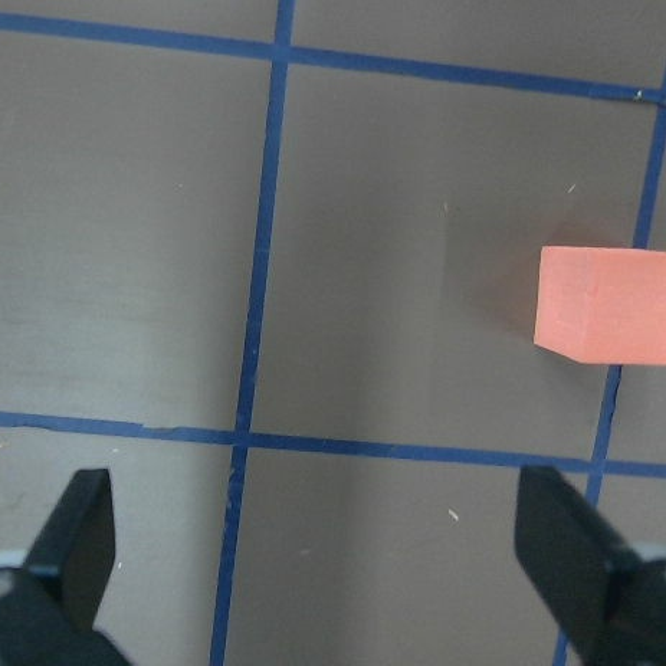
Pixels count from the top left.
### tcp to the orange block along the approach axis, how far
22.5 centimeters or so.

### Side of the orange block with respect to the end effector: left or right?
Right, as far as I can tell.

